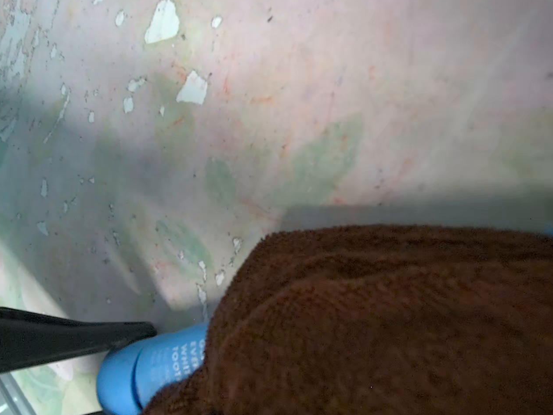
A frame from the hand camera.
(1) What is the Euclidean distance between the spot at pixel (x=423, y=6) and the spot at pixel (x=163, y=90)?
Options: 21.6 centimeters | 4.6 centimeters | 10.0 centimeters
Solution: 10.0 centimeters
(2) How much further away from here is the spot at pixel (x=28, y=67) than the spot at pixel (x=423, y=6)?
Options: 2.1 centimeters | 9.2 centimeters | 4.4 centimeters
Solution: 9.2 centimeters
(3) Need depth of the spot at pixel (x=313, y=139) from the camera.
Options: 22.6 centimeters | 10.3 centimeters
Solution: 10.3 centimeters
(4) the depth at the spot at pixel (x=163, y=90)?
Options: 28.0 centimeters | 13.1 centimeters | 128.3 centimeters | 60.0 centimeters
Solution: 13.1 centimeters
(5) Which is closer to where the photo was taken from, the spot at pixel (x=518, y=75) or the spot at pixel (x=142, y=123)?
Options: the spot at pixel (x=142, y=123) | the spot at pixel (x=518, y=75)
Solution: the spot at pixel (x=518, y=75)
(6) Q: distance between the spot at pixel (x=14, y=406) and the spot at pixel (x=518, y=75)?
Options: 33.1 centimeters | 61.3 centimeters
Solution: 33.1 centimeters
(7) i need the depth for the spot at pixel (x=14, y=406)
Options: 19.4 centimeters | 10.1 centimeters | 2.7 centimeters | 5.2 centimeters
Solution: 19.4 centimeters
